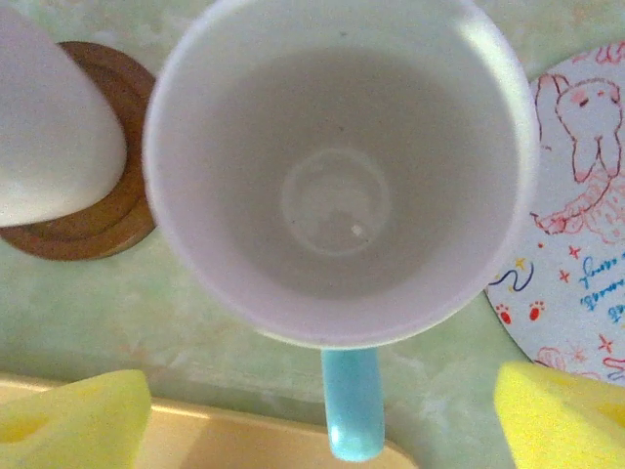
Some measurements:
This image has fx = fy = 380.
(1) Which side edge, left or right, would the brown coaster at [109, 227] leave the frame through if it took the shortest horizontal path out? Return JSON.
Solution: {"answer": "left"}
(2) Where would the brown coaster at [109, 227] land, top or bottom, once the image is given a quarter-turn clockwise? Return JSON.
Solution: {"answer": "top"}
